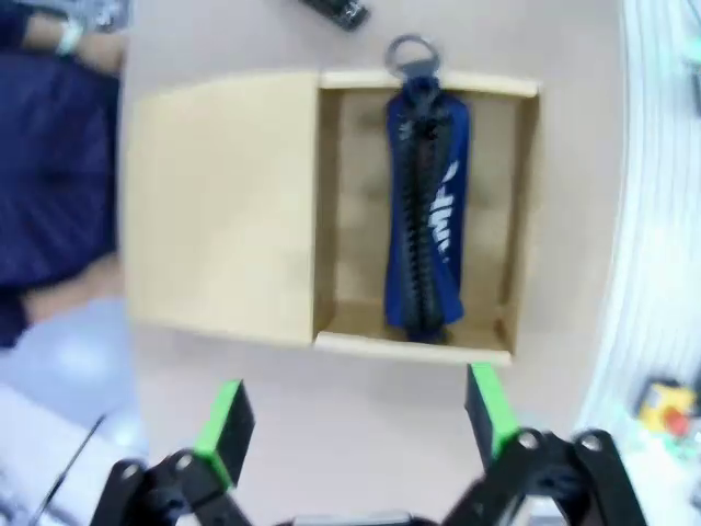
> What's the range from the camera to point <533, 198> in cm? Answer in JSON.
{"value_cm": 30.3}
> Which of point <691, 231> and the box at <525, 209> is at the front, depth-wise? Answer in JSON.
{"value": "box at <525, 209>"}
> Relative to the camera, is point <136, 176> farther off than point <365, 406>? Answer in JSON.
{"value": false}
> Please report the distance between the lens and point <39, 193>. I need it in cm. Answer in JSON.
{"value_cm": 37.8}
